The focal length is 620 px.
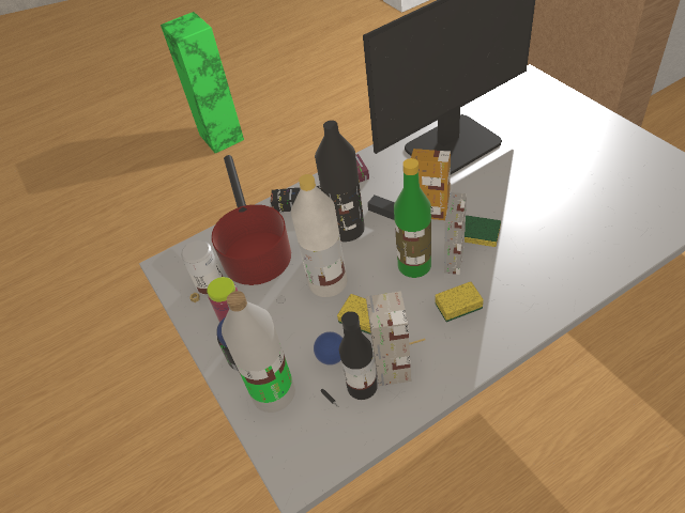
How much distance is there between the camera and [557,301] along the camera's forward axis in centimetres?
129.8

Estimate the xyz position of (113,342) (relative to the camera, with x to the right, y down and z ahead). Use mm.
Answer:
(-846, 319, 2295)

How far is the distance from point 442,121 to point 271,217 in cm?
51.2

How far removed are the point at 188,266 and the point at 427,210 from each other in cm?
52.5

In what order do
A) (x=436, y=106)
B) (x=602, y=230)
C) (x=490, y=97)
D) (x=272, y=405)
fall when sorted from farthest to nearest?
1. (x=490, y=97)
2. (x=436, y=106)
3. (x=602, y=230)
4. (x=272, y=405)

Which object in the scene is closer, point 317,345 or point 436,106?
point 317,345

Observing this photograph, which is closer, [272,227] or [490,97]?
[272,227]

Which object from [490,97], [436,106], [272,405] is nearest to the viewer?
[272,405]

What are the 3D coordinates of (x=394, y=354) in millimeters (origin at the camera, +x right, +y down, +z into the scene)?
(95, 179, 1134)

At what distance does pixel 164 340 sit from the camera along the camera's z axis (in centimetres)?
227.5

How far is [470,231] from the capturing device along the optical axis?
1422 mm

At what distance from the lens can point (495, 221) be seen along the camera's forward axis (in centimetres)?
143.2

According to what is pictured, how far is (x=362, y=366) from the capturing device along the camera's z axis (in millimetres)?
1109

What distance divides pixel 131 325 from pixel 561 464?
61.84 inches

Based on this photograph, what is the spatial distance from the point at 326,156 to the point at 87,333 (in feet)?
4.857

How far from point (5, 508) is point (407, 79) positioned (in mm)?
1756

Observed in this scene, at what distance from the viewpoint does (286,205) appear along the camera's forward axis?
1.552 metres

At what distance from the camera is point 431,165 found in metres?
1.365

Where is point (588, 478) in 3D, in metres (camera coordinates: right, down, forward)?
(0.707, 0.639, 1.784)

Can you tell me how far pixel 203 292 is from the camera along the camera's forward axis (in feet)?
4.608

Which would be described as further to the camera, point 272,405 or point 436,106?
point 436,106

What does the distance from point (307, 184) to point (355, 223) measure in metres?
0.305

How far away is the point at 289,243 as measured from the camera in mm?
1496
